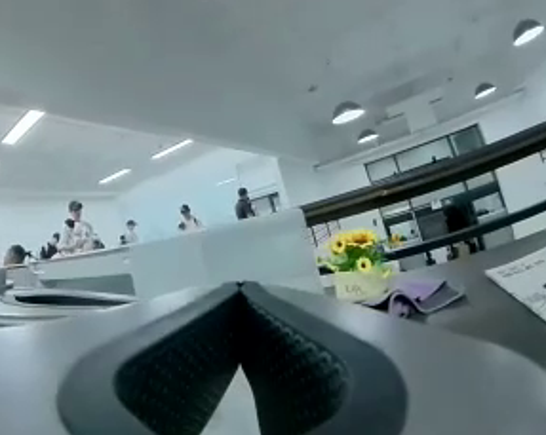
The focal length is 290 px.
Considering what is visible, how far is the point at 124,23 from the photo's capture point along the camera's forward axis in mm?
2152

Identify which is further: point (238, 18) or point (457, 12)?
point (457, 12)

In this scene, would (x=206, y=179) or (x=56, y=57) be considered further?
(x=206, y=179)

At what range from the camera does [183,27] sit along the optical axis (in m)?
2.802

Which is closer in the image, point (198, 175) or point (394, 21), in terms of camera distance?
point (394, 21)

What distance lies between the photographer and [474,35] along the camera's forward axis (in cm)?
397.1

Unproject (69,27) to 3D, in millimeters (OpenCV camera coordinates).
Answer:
(-1672, -1474, 1665)

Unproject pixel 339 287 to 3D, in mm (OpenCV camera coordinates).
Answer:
(165, 178, 732)

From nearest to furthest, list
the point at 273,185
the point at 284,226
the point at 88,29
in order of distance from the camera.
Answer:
the point at 284,226 → the point at 88,29 → the point at 273,185

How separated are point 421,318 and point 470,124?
22.978ft

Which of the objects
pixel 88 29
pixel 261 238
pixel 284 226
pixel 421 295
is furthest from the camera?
pixel 88 29

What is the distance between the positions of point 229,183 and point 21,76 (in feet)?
14.336

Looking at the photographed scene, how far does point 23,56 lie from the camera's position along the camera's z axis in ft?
4.547

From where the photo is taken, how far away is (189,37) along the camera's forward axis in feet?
9.806

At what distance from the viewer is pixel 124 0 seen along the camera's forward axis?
7.010 feet

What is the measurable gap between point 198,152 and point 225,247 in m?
5.739

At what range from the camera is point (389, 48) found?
422.8 centimetres

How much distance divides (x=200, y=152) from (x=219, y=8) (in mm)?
3313

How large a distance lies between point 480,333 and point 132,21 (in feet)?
10.736

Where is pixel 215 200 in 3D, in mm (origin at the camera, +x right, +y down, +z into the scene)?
(-1134, -322, 5690)

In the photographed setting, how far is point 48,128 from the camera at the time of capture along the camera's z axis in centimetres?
350.3

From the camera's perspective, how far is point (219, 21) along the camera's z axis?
9.385 feet

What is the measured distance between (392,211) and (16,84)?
749.3 cm
